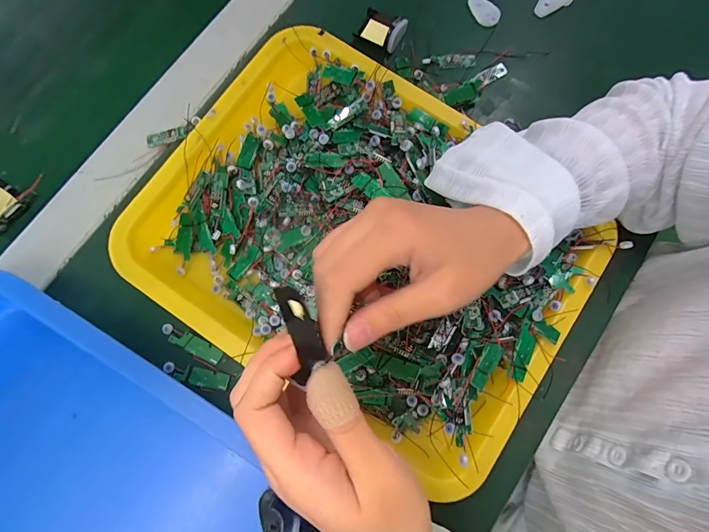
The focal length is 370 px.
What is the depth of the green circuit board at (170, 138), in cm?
33.0
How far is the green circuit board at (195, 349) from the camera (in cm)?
30.1
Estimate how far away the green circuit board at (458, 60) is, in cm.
35.5
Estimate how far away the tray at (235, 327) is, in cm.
29.7
